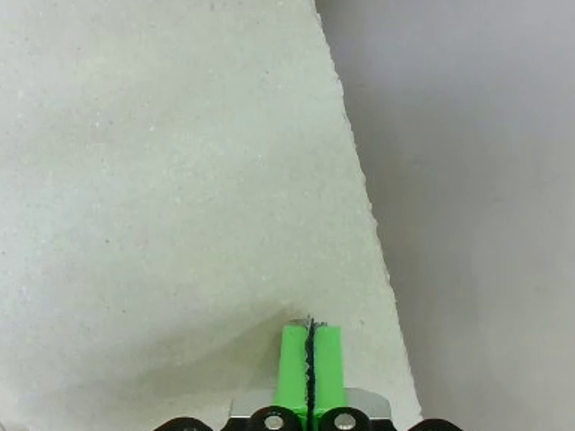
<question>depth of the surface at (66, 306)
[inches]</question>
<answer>Roughly 5.5 inches</answer>
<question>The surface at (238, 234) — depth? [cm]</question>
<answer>Roughly 14.6 centimeters</answer>
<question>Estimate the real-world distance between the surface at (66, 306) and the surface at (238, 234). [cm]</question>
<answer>Roughly 5.2 centimeters</answer>
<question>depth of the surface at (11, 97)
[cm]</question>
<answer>Roughly 12.2 centimeters</answer>
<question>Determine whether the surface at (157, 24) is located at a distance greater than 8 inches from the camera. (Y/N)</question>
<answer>N</answer>
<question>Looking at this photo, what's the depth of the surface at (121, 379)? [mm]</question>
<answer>Roughly 150 millimeters</answer>
